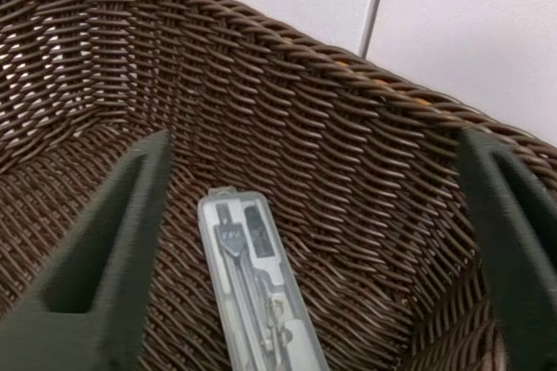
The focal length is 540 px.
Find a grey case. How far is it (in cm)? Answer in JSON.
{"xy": [267, 320], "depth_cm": 22.5}
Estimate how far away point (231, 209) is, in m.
0.268
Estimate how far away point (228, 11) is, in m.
0.265
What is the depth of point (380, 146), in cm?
24.1
